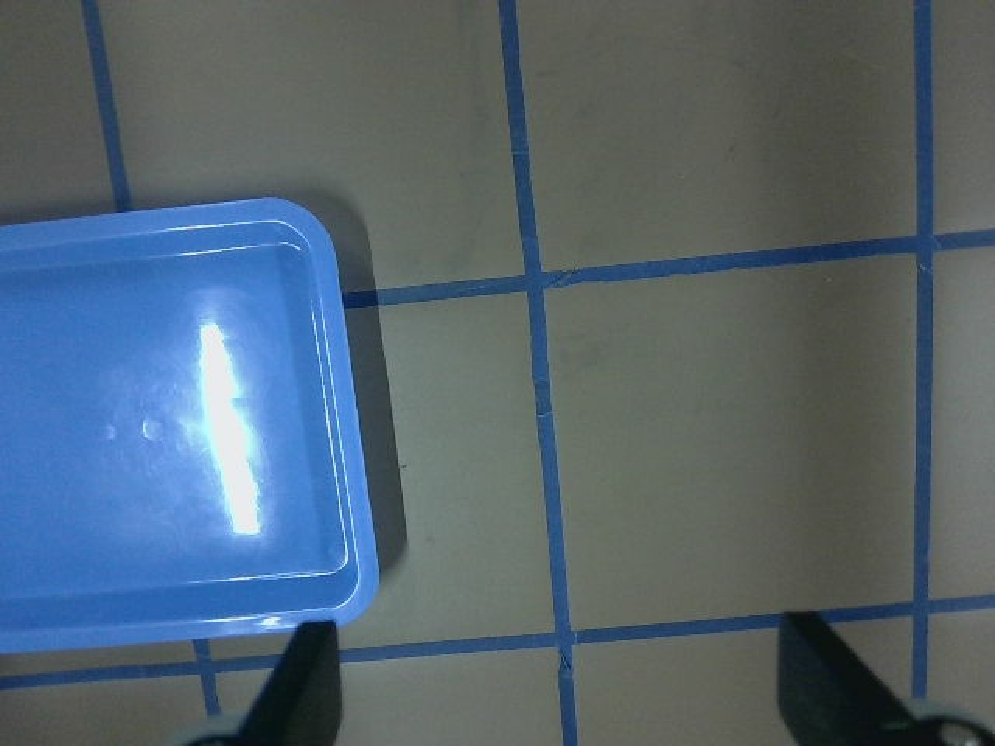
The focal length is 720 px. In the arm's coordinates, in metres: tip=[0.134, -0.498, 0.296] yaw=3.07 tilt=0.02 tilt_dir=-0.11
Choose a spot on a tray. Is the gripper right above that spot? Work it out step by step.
Tray: at (184, 501)
Where the gripper would land: (530, 411)
Offset right in the picture ≈ -0.227 m
Offset up in the picture ≈ -0.054 m
Picture right, in the arm's axes = (cos(yaw), sin(yaw)) = (cos(3.07), sin(3.07)) = (-0.997, 0.072)
Picture up, in the arm's axes = (-sin(yaw), cos(yaw)) = (-0.072, -0.997)
Move = offset right × picture right + offset up × picture up = -0.227 × (-0.997, 0.072) + (-0.054) × (-0.072, -0.997) = (0.230, 0.037) m
New position = tip + move = (0.134, -0.498) + (0.230, 0.037) = (0.364, -0.461) m
Distance to move = √(0.230² + 0.037²) = 0.233 m
Lined up (within 0.02 m)? 0.233 ≥ 0.02, so no
